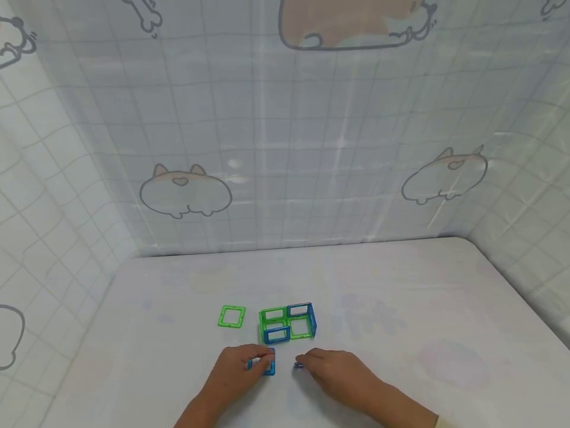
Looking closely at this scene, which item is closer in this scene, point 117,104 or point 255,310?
point 117,104

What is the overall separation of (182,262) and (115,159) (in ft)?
1.19

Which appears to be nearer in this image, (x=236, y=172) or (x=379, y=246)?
(x=236, y=172)

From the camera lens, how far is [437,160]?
2.071ft

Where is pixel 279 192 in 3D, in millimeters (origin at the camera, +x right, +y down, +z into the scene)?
(-15, -56, 644)

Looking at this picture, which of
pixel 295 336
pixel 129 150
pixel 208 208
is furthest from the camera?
pixel 208 208

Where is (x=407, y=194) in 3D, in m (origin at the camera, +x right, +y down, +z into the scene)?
(0.294, -0.053, 0.689)

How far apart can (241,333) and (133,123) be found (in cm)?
51.9

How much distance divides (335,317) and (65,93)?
2.376 feet

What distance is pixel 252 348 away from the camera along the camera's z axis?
0.49 meters

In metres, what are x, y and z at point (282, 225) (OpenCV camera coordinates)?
(-0.007, 0.034, 0.730)

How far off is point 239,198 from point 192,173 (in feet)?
0.42

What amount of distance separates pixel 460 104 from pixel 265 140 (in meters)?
0.37

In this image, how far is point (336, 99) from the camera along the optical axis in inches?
19.64

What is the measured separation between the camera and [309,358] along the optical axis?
48.1 cm

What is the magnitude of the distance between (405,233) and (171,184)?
0.64 metres

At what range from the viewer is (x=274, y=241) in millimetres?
780

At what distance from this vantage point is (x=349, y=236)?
31.15 inches

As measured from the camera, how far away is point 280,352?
0.57 m

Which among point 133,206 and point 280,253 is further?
point 280,253

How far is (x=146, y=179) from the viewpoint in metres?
0.58

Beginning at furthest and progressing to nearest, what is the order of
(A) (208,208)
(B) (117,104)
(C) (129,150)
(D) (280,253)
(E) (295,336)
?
(D) (280,253) > (A) (208,208) > (E) (295,336) > (C) (129,150) > (B) (117,104)

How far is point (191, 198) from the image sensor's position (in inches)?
24.60
